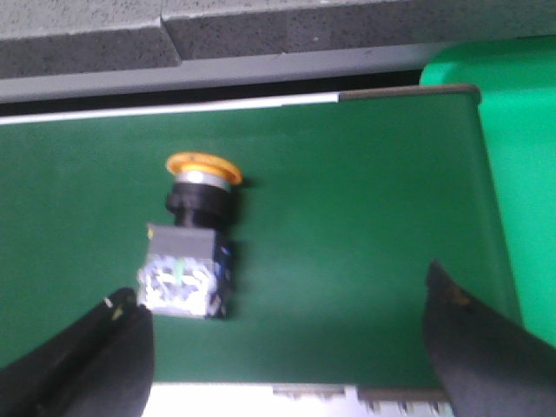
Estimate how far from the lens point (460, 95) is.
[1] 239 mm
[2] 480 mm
1
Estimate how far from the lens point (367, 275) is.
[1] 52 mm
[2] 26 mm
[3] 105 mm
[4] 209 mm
4
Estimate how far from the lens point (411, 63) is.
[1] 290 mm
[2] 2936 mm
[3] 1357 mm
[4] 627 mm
1
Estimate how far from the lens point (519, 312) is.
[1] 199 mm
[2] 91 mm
1
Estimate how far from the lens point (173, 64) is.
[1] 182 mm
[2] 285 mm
2
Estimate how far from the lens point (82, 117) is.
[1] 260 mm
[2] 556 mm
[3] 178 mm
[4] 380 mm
1
